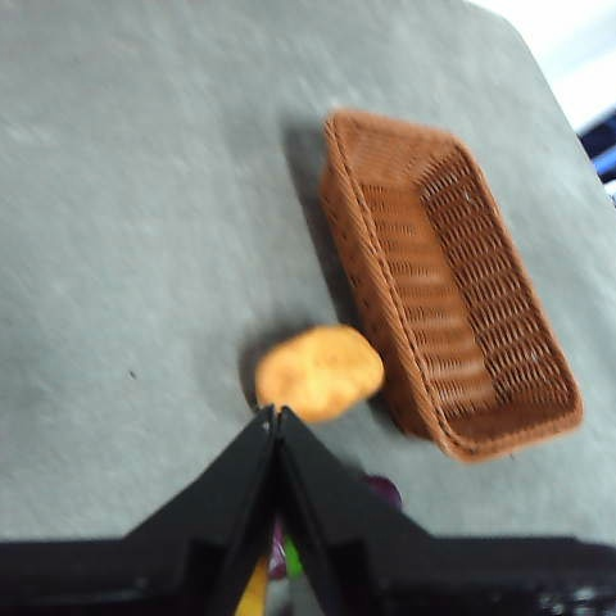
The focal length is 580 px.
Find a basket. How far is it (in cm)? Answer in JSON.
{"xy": [445, 284], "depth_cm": 54.1}
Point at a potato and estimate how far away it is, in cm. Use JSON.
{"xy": [320, 372], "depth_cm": 34.9}
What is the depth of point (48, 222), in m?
0.350
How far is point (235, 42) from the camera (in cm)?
53.2
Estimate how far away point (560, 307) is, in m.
0.662
